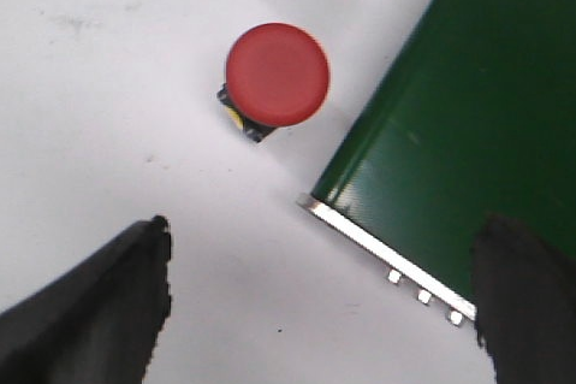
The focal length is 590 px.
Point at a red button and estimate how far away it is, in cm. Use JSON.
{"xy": [278, 74], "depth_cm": 21.3}
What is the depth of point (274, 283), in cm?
27.8
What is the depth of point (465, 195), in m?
0.23
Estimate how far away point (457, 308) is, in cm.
21.8
